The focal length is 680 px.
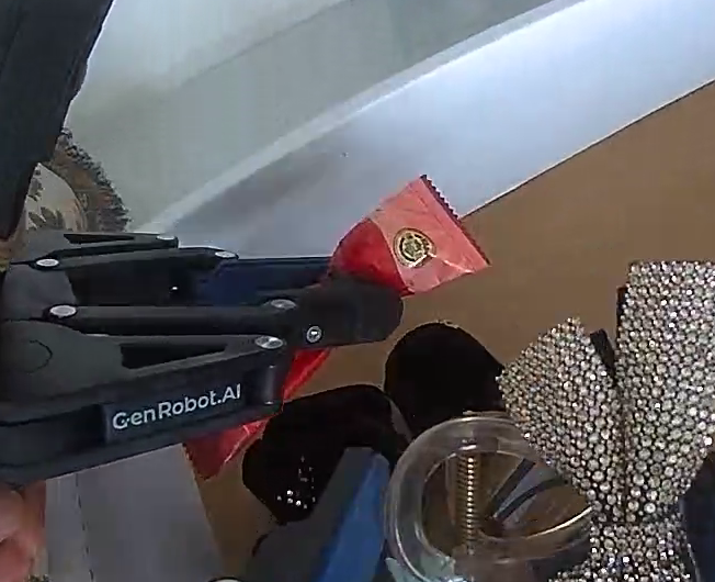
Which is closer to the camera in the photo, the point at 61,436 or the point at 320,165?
the point at 61,436

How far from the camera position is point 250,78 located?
1.70 meters

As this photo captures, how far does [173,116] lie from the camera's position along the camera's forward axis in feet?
5.73

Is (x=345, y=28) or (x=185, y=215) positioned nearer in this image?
(x=185, y=215)

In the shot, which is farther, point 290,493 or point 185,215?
point 185,215

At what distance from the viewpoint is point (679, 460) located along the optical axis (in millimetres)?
108

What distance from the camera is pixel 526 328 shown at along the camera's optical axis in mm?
292

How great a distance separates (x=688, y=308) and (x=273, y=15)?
73.48 inches

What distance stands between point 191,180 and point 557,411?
141.3cm

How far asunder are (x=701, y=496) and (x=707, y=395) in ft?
0.08

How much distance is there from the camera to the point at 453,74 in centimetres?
28.5

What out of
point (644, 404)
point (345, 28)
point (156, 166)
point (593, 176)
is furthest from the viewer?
point (345, 28)

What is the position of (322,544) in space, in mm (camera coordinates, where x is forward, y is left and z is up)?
(92, 6, -36)

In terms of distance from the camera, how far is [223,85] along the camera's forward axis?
1733 millimetres

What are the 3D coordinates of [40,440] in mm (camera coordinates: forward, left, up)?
(122, 65, -28)

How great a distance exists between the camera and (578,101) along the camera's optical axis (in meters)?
0.32

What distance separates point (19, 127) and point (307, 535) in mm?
95

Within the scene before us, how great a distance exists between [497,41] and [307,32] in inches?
64.70

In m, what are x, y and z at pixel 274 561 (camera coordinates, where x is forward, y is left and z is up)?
(0.090, 0.013, -0.037)

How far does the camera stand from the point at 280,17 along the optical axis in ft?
5.89

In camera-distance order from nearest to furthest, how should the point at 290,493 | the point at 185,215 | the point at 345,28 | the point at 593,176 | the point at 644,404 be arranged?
the point at 644,404, the point at 290,493, the point at 185,215, the point at 593,176, the point at 345,28

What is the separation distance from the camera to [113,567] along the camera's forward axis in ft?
0.64

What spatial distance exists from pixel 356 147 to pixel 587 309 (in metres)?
0.12
